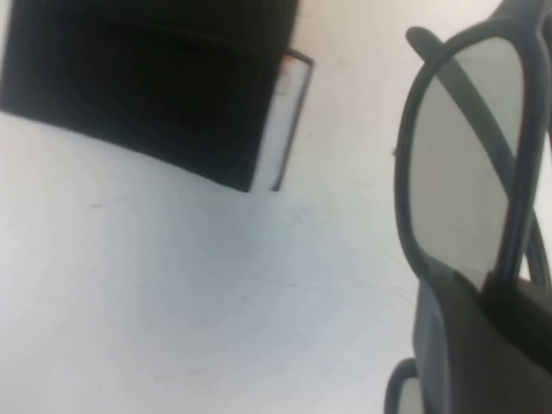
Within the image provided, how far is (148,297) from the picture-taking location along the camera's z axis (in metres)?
0.31

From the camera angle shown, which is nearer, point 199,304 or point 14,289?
point 199,304

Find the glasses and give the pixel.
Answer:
(470,154)

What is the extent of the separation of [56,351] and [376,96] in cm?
25.6

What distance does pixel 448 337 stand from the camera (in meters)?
0.10

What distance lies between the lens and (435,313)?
114 mm

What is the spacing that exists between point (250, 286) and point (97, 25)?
0.15m

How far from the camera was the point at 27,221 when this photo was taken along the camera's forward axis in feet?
1.10

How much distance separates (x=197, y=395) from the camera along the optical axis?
11.86 inches

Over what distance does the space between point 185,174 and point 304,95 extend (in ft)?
0.26

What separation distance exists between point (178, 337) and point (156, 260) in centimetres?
4.7

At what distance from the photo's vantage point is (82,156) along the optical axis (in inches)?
12.34

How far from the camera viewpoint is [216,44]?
22.9 centimetres

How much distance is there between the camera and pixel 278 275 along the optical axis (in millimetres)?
273

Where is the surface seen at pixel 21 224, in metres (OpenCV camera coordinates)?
(-0.160, 0.008, 0.339)

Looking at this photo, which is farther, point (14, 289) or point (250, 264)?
point (14, 289)

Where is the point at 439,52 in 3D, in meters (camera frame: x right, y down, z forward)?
(0.074, -0.070, 0.228)

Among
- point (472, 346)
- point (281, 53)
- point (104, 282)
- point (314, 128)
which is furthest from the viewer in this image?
point (104, 282)
